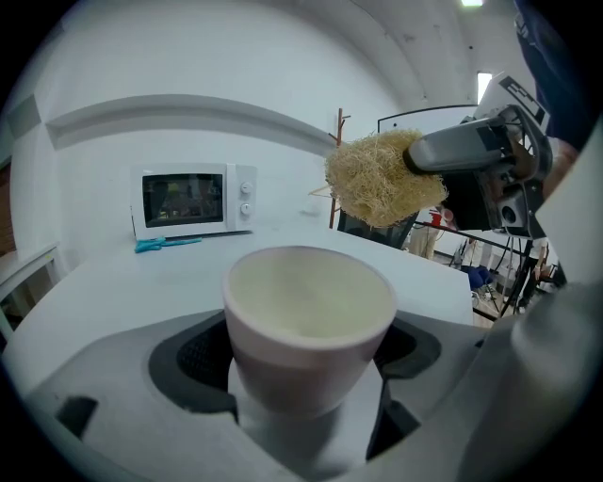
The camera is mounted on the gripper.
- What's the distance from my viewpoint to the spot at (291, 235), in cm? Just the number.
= 54.6
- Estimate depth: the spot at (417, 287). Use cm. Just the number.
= 23.1
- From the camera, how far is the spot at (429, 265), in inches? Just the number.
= 13.0
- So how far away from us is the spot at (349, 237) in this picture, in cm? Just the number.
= 58.2
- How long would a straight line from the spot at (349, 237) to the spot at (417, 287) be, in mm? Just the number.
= 368
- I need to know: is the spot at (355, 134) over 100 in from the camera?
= No.
